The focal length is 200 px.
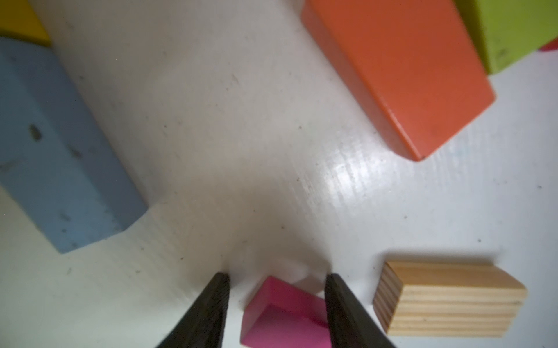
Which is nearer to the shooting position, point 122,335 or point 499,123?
point 499,123

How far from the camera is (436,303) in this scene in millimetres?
89

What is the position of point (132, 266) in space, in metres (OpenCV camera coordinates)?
(-0.067, 0.040, 0.090)

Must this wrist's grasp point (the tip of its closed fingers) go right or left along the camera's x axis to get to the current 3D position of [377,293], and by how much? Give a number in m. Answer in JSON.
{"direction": "right", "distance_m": 0.052}

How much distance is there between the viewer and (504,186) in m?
0.09

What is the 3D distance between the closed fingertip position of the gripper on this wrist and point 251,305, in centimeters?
1.7

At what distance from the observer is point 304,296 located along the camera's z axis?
0.316 ft

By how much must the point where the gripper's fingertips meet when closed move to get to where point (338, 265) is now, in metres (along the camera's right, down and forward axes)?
(0.030, -0.008, 0.000)

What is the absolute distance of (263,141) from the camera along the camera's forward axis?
0.07 meters

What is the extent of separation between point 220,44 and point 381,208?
0.09 meters

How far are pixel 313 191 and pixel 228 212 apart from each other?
3.8 cm

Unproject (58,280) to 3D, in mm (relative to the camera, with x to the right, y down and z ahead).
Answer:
(-103, 47, 91)

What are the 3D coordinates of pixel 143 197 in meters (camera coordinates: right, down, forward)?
(-0.055, 0.009, 0.079)

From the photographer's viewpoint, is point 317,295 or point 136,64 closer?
point 136,64

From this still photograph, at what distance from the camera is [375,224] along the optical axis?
8.9 cm

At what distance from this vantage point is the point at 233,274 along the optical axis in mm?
94

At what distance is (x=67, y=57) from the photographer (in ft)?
0.21

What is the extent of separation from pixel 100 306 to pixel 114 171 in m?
0.07

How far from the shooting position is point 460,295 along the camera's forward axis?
0.289ft

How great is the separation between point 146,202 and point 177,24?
63 millimetres

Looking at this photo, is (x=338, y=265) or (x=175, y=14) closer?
(x=175, y=14)

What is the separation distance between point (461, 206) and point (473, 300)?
4.1cm

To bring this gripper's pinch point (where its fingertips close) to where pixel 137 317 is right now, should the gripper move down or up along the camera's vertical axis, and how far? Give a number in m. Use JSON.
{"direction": "down", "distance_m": 0.019}

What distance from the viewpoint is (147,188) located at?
7.8cm

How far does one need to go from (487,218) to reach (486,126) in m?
0.04
